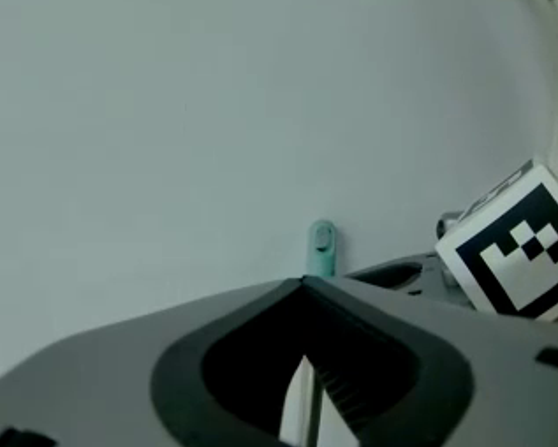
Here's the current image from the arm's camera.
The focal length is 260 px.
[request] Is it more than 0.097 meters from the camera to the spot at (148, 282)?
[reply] yes
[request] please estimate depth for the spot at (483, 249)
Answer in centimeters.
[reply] The camera is 10.8 centimeters from the spot at (483, 249).
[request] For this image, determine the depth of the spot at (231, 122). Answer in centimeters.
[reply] 17.2 centimeters or so.
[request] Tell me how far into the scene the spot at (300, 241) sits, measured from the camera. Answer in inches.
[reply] Looks like 9.0 inches.
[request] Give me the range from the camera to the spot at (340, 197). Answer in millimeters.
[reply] Approximately 227 millimeters.
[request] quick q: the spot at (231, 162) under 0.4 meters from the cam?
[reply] yes
